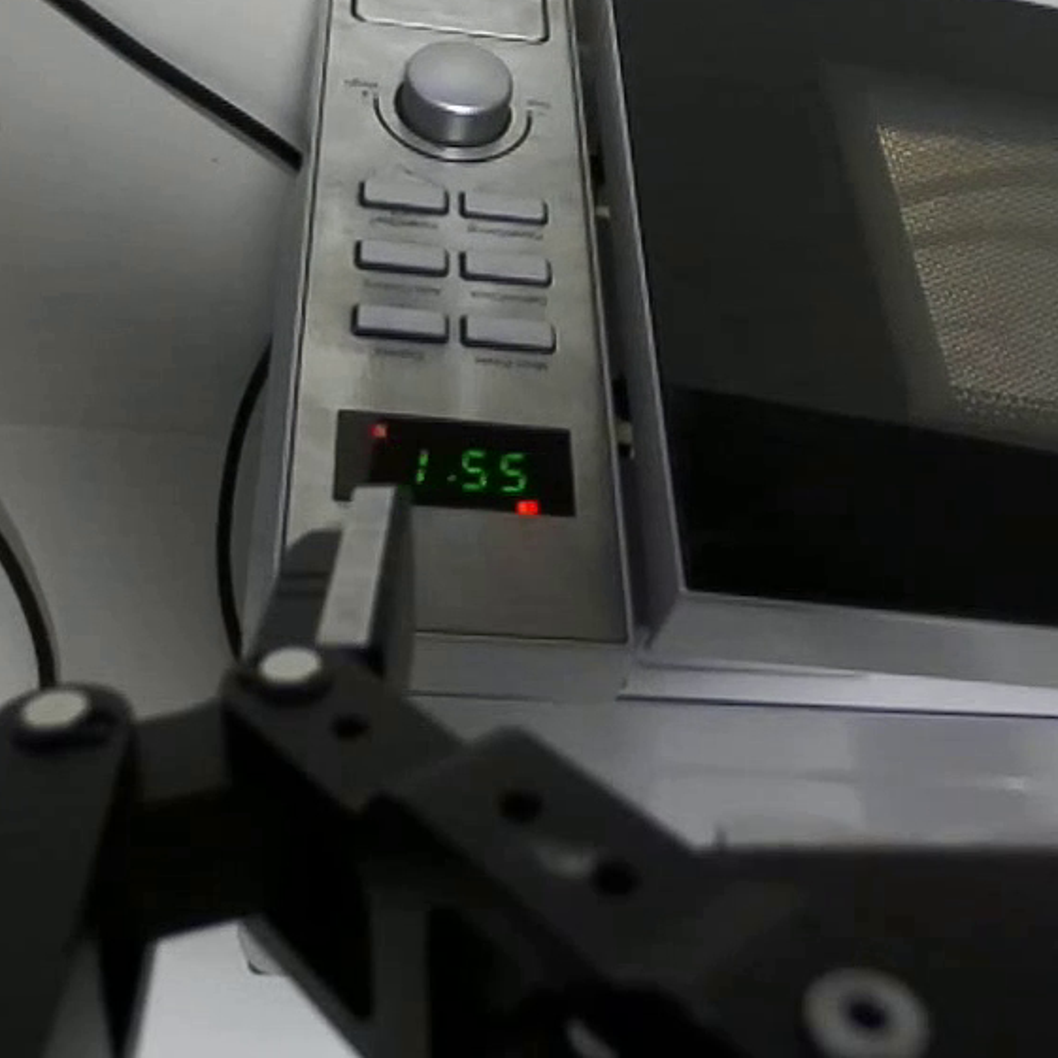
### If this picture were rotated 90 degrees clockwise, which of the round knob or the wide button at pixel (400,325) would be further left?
The wide button.

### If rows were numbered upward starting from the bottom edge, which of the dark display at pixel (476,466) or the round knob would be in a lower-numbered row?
The dark display.

